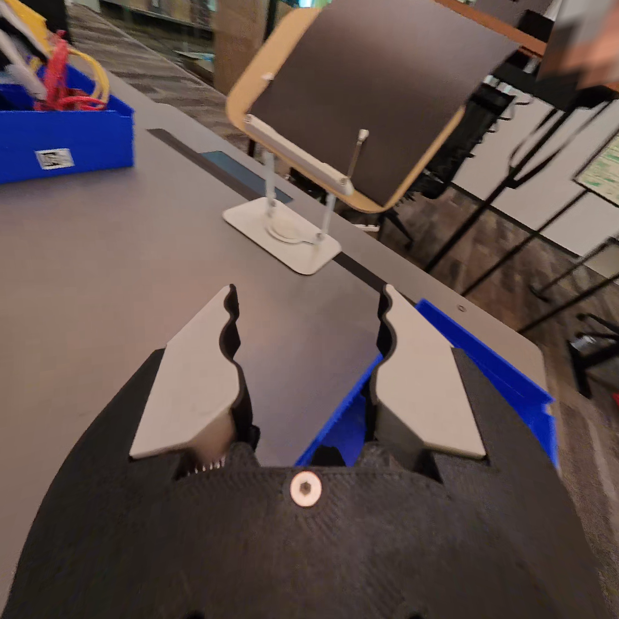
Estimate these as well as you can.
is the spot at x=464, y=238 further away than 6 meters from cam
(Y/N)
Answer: N
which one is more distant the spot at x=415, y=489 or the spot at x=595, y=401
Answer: spot at x=595, y=401
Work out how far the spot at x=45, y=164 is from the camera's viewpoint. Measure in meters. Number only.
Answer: 0.416
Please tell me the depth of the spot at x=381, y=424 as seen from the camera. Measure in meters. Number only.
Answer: 0.072
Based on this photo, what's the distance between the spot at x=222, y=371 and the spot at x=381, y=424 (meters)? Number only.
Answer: 0.049
